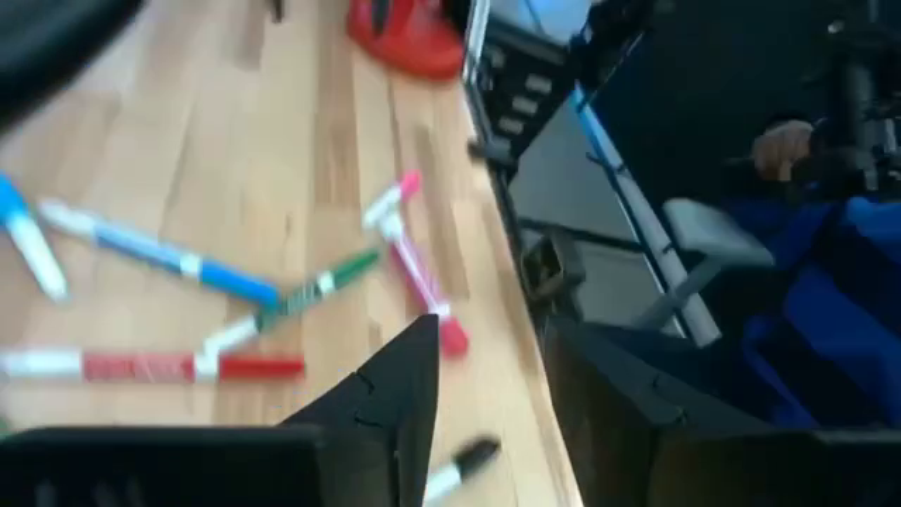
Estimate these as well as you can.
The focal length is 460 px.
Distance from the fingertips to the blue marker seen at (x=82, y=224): 27.2 centimeters.
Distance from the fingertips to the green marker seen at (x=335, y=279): 22.2 centimeters.
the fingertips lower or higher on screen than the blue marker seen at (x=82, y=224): Lower.
